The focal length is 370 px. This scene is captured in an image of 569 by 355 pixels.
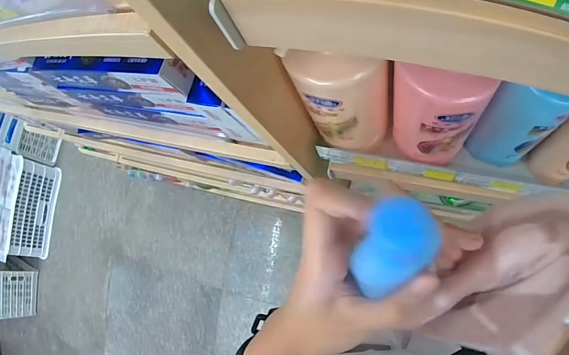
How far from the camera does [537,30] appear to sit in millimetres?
102

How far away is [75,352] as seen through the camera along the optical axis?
161.3 cm

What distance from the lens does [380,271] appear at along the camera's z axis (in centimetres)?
16.2

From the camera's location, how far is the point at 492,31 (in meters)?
0.112

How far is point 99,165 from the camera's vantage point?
66.14 inches

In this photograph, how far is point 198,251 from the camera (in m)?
1.466

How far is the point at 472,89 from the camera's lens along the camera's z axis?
0.233 metres

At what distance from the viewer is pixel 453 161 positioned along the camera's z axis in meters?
0.403
